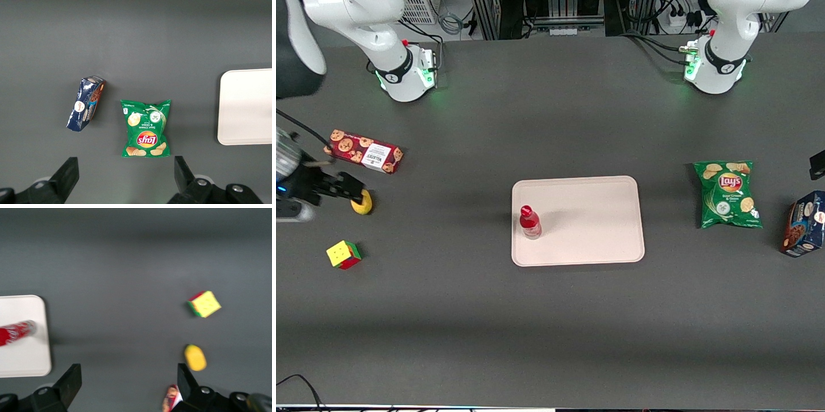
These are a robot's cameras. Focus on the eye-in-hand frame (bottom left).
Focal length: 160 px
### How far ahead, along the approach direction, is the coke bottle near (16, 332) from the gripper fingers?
10.9 inches

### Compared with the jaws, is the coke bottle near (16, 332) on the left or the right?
Left

